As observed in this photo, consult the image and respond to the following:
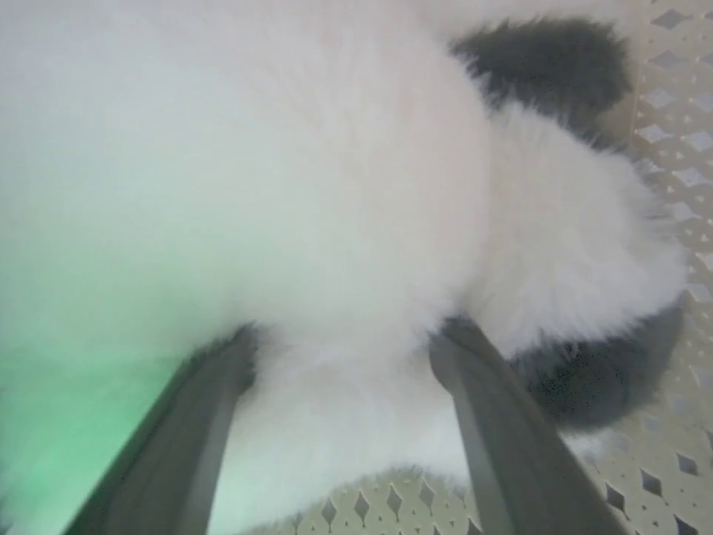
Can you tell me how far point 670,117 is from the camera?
116mm

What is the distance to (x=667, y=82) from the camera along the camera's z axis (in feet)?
0.373

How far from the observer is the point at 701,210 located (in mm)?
113

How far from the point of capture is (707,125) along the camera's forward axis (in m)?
0.107

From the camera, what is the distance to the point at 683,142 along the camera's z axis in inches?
4.50
